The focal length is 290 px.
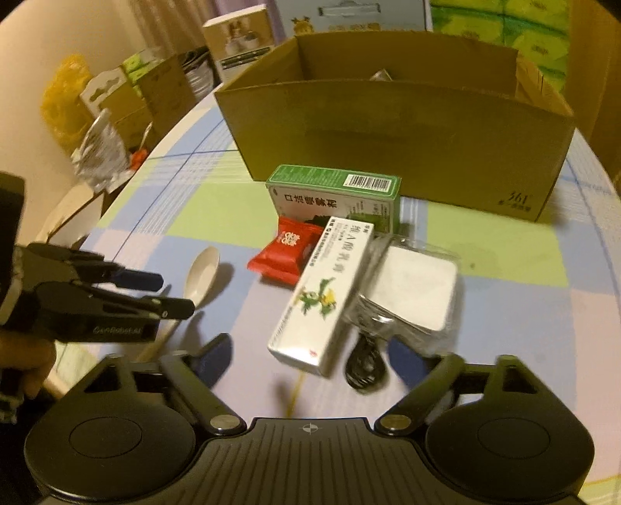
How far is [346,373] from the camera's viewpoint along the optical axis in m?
0.185

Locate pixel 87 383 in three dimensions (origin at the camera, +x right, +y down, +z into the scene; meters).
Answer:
(-0.064, 0.033, 0.061)

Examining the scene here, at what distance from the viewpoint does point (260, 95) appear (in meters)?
0.232

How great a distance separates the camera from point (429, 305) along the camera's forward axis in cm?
17.7

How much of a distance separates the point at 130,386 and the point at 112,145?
1.275 m

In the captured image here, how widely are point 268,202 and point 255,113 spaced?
102 millimetres

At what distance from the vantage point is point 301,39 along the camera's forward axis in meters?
0.336

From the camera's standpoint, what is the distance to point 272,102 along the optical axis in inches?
9.29

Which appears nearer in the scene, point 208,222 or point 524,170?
point 524,170

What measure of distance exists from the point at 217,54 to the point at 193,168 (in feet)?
0.982

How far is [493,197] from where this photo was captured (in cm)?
23.4

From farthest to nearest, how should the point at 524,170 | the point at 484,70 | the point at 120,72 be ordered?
1. the point at 120,72
2. the point at 484,70
3. the point at 524,170

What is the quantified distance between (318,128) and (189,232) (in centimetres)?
18.8

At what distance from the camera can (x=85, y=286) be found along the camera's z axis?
15.2 centimetres

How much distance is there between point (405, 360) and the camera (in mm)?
112

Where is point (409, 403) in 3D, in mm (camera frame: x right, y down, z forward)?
(25, 34, 65)

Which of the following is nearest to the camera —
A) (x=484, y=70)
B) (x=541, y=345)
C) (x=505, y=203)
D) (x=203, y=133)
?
(x=541, y=345)

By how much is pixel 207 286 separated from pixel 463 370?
0.223m

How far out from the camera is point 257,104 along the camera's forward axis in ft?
0.796

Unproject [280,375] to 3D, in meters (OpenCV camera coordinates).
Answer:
(-0.022, 0.079, 0.205)

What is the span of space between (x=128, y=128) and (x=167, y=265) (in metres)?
1.131

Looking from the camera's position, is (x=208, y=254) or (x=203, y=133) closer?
(x=208, y=254)

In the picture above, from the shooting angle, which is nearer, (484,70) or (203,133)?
(484,70)
